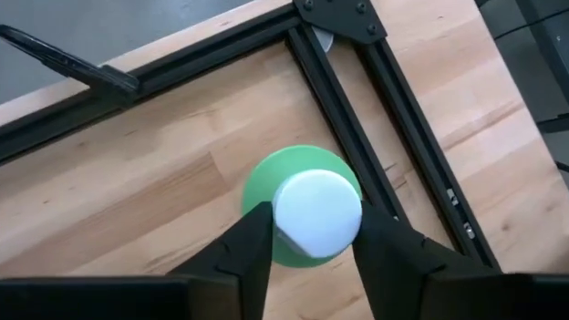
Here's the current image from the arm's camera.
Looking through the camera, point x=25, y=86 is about 98.2 centimetres away.
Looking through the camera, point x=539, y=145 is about 29.3 centimetres away.
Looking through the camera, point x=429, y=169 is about 25.8 centimetres away.
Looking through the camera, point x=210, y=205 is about 24.9 centimetres away.
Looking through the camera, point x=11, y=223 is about 22.7 centimetres away.
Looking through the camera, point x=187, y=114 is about 25.0 centimetres away.
